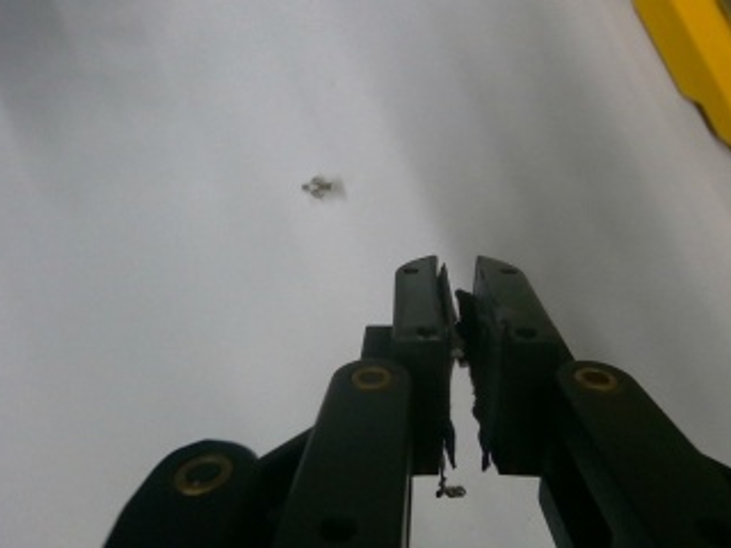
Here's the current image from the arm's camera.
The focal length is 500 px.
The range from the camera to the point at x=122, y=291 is 23cm.
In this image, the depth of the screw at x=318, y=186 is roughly 22cm.
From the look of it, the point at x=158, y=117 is 23cm from the camera.
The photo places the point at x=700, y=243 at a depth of 21cm.
